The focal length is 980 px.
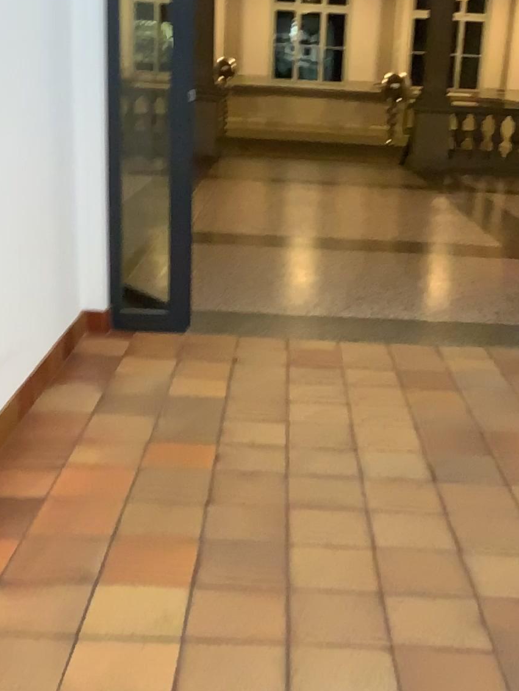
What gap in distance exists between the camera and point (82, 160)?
179 inches

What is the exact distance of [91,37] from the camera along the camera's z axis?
178 inches

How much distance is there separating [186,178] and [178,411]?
1.46 m

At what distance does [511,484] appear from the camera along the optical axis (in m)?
3.28

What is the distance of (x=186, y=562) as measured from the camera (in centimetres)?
271

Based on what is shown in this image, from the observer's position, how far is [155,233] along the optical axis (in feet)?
16.2

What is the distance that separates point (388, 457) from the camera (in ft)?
11.4

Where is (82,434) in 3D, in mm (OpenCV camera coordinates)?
(-641, 324, 3575)

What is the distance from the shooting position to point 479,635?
2393 millimetres

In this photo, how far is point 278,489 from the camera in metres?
3.18

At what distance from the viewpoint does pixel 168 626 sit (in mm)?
2402

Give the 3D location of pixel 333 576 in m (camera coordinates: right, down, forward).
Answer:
(0.20, 0.63, 2.66)

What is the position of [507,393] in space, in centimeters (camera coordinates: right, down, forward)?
(108, 21, 420)
